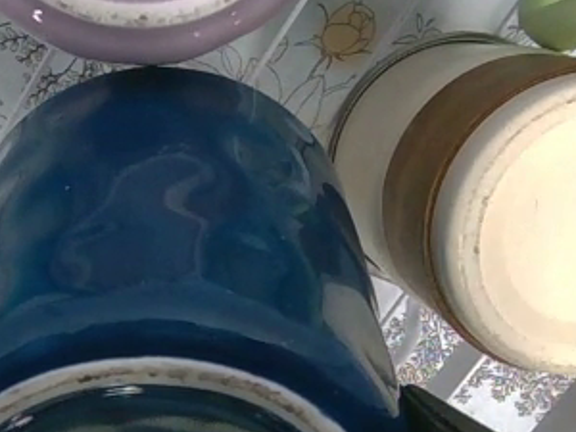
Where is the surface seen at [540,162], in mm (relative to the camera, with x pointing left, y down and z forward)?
(-49, -10, 175)

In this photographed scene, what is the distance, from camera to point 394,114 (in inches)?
8.53

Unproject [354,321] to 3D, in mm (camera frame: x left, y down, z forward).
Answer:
(-10, 17, 130)

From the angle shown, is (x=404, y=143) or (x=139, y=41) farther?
(x=404, y=143)

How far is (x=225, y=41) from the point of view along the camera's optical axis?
0.519ft

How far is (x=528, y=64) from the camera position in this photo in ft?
0.63

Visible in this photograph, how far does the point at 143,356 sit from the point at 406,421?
0.141 ft

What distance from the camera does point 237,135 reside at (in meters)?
0.16

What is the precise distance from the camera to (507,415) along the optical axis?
342 mm

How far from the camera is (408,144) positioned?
0.20m

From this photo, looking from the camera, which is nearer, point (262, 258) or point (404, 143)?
point (262, 258)

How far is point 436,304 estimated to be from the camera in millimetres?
193

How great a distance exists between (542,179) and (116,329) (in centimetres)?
10.2

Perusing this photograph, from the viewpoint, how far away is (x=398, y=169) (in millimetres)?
202

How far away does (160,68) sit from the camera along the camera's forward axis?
0.566ft

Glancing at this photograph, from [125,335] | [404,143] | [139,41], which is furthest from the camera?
[404,143]

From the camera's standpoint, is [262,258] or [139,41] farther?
[139,41]

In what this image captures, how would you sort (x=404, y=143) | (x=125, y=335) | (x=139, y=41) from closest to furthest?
(x=125, y=335) → (x=139, y=41) → (x=404, y=143)

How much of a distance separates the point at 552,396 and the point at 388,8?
166 mm

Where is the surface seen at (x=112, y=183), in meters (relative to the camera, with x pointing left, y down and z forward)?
(0.030, -0.005, 0.136)

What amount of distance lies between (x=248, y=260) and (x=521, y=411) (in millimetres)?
249
